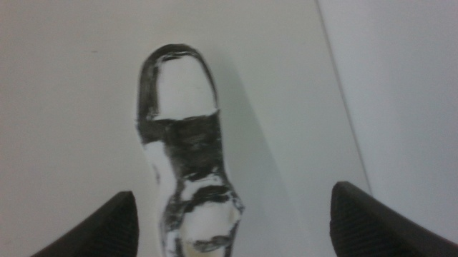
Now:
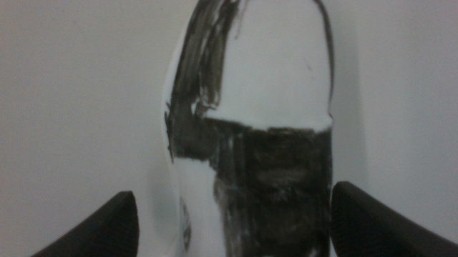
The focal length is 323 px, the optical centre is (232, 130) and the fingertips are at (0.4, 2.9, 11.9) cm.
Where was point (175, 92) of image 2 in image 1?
[138, 113]
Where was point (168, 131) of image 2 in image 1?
[139, 133]
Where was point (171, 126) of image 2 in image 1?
[140, 129]
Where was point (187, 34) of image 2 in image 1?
[139, 84]
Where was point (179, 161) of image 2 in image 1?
[147, 145]
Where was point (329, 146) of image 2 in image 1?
[217, 121]
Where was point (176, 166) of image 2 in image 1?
[147, 148]
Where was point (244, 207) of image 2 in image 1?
[179, 154]
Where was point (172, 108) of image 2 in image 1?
[138, 121]
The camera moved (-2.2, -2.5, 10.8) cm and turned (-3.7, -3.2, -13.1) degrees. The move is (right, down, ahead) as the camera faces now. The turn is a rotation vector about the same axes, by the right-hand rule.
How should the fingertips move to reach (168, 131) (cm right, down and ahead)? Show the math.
Same point in image 1: (139, 133)
Lens distortion: small
With the camera's turn undone = (139, 133) rotated by (3.7, 3.2, 13.1) degrees = (162, 93)
Shift in y = 93 - 131 = -38 px
Pixels from centre = 93 - 130 = -37 px
Depth = (focal length · move down - pixels from centre · move ahead) / shift = (323 · (-2.5) - (-37) · 10.8) / (-38) = (-807.5 - (-399.6)) / (-38) = -407.9 / (-38) = 10.7 cm
Right of the camera = (x - centre x) · depth / focal length = (168 - 232) · 10.7 / 323 = -2.1 cm
Down from the camera = (y - centre y) · depth / focal length = (131 - 130) · 10.7 / 323 = 0.0 cm
Offset = (right, down, depth) - fingertips = (-2.1, 0.0, 10.7) - (0.4, 2.9, 11.9) = (-2.5, -2.9, -1.2) cm
Between the fingers? no
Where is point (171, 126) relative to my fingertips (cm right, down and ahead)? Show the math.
Same point in image 1: (140, 129)
Lens distortion: small
With the camera's turn undone = (140, 129) rotated by (3.7, 3.2, 13.1) degrees = (164, 90)
Shift in y = 90 - 126 = -36 px
Pixels from centre = 90 - 130 = -40 px
Depth = (focal length · move down - pixels from centre · move ahead) / shift = (323 · (-2.5) - (-40) · 10.8) / (-36) = (-807.5 - (-432)) / (-36) = -375.5 / (-36) = 10.4 cm
Right of the camera = (x - centre x) · depth / focal length = (171 - 232) · 10.4 / 323 = -2.0 cm
Down from the camera = (y - centre y) · depth / focal length = (126 - 130) · 10.4 / 323 = -0.1 cm
Offset = (right, down, depth) - fingertips = (-2.0, -0.1, 10.4) - (0.4, 2.9, 11.9) = (-2.4, -3.0, -1.5) cm
Between the fingers? no
